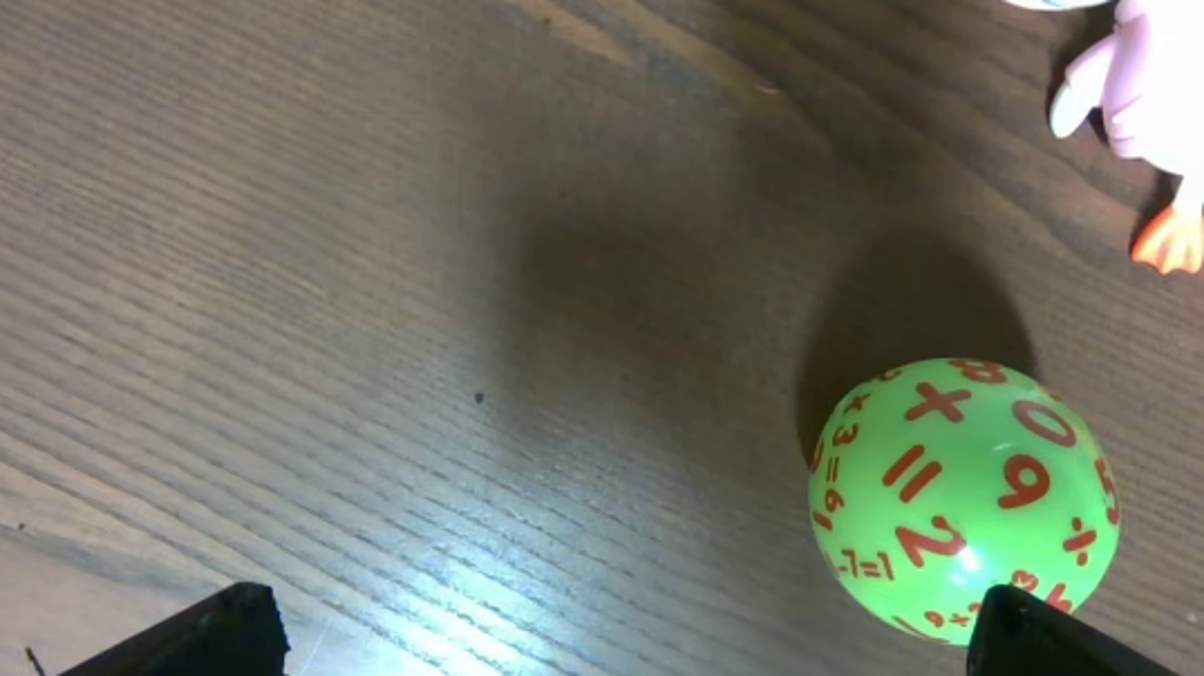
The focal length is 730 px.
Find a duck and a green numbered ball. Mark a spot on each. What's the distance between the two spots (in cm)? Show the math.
Duck: at (1202, 79), depth ≈ 17.4 cm
Green numbered ball: at (963, 504), depth ≈ 14.4 cm
Gap in the image plane ≈ 12.1 cm
Depth gap = 17.4 - 14.4 = 3.0 cm
Distance = √(gap in the image plane² + depth gap²) = √(12.1² + 3.0²) = 12.5 cm
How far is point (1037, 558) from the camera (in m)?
0.14
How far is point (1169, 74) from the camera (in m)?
0.18
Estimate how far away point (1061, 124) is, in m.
0.21
